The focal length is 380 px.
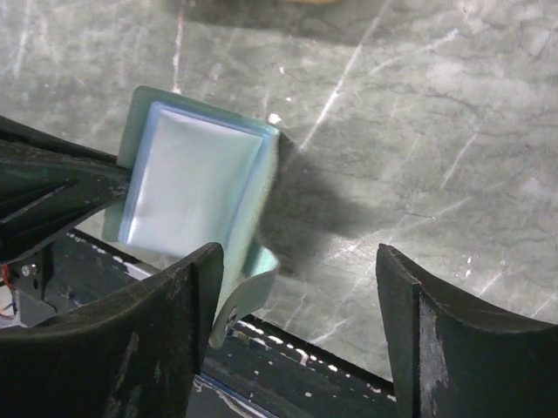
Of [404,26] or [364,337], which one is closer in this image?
[404,26]

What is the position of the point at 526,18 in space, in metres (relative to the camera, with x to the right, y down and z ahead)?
(0.110, -0.085, 0.157)

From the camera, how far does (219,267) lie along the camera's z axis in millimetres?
158

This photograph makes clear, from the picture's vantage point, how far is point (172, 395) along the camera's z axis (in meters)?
0.102

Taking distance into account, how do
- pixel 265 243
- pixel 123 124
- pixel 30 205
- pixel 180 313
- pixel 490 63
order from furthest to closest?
pixel 123 124 → pixel 265 243 → pixel 30 205 → pixel 490 63 → pixel 180 313

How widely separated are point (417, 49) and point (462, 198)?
0.078 m

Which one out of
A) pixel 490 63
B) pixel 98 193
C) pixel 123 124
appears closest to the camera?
pixel 490 63

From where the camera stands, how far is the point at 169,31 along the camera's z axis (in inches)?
10.38

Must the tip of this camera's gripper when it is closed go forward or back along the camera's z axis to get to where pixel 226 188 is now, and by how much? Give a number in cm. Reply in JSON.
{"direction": "forward", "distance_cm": 6.7}

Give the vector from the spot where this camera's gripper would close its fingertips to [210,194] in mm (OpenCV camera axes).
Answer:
(-46, -26, 68)

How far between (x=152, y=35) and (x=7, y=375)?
10.60 inches

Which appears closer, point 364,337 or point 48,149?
point 48,149

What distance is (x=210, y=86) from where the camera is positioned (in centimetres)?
25.3

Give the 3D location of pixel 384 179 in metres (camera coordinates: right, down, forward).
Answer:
(0.058, -0.016, 0.202)

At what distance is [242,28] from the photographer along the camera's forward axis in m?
0.233

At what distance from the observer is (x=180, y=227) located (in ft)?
0.743

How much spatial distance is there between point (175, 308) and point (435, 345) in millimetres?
67

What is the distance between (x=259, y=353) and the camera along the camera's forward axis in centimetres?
26.7

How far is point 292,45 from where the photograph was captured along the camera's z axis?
0.715 ft

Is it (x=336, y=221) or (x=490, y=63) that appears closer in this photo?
(x=490, y=63)

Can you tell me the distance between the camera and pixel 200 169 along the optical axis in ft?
0.702

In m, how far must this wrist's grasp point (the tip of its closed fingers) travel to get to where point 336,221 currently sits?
0.077

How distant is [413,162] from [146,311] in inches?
5.96

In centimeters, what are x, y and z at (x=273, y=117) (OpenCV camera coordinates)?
(-0.3, -5.6, 23.2)

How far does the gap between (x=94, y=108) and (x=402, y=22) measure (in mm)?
248

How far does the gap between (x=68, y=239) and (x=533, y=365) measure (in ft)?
1.278

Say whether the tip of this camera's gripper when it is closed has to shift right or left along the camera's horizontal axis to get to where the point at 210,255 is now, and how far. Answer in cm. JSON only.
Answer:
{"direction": "left", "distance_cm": 3.3}
